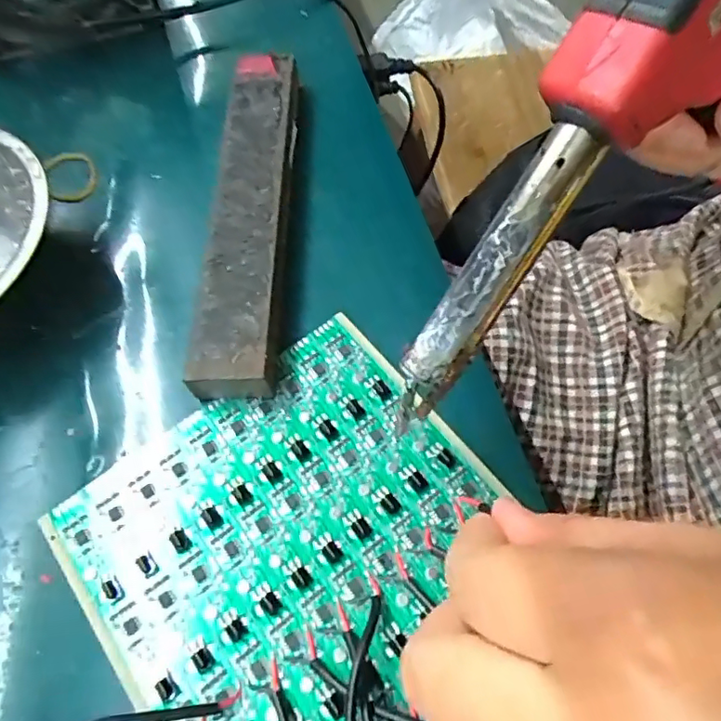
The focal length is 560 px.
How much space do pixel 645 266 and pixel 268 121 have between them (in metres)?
0.226

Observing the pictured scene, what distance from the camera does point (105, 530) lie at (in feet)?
0.675

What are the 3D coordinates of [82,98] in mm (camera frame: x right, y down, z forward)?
(-160, -150, 321)

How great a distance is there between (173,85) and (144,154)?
0.068 m

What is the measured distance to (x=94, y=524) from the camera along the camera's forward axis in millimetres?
207

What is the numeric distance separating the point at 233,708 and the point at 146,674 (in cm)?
3.2

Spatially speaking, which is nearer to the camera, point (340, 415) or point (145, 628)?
point (145, 628)

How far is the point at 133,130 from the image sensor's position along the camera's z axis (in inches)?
12.21

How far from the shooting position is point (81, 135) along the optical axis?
30.1 cm

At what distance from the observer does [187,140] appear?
1.013 ft

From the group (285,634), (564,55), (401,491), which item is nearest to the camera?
(564,55)

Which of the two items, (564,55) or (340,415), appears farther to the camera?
(340,415)

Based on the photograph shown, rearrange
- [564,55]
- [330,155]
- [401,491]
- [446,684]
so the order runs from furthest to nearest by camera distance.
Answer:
[330,155] > [401,491] > [564,55] > [446,684]

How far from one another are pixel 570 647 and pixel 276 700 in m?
0.117

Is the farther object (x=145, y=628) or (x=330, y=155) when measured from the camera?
(x=330, y=155)

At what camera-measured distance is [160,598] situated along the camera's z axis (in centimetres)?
19.4

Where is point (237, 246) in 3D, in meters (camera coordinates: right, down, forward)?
(-0.053, -0.049, 0.240)

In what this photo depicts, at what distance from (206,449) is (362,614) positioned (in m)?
0.085

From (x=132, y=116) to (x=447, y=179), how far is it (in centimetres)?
33.0

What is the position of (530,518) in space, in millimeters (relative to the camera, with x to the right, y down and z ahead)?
(50, 47, 165)

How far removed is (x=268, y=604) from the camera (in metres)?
0.193

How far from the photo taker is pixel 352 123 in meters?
0.317

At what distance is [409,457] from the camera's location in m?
0.215
